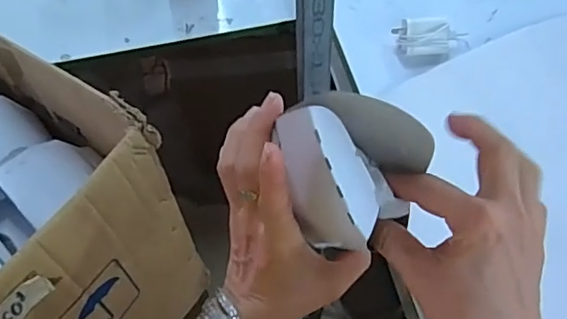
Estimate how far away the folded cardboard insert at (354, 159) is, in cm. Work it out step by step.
Edge pixels: (353, 93), (353, 251)
Actual size ≈ 9.1 cm
Apparent size = 251 − 93 = 158 px
Focal length ≈ 550 px
Depth = focal length × actual size / apparent size = 550 × 9.1 / 158 = 31.7 cm
